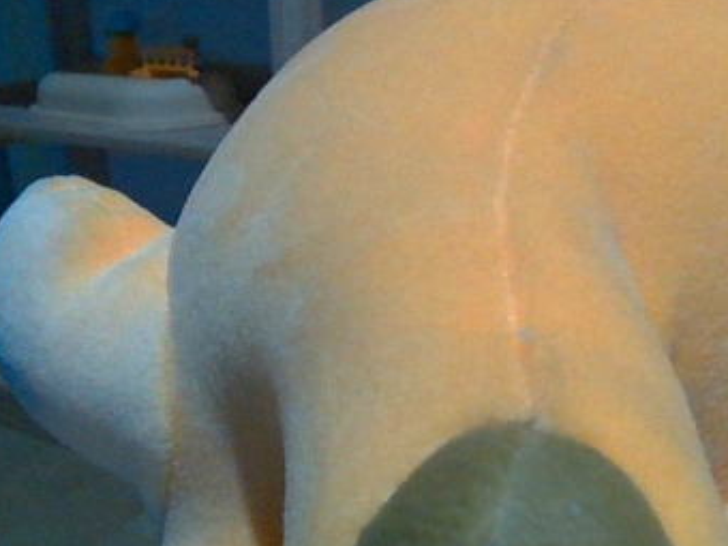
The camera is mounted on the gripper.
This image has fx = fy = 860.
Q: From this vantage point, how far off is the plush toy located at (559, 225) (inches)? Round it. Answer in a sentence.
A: From the lens, the plush toy located at (559, 225) is about 3 in away.
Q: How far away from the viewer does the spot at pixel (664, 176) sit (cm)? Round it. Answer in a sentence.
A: Measured from the camera, the spot at pixel (664, 176) is 10 cm away.
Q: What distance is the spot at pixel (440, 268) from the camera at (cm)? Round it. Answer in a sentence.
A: From where the picture was taken, the spot at pixel (440, 268) is about 8 cm away.
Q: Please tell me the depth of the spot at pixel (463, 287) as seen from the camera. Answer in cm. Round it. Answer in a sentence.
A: The range from the camera to the spot at pixel (463, 287) is 7 cm.
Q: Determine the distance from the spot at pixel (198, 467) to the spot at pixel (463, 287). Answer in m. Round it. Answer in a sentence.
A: The distance of the spot at pixel (198, 467) from the spot at pixel (463, 287) is about 0.05 m.
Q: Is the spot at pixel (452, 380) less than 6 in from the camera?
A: yes
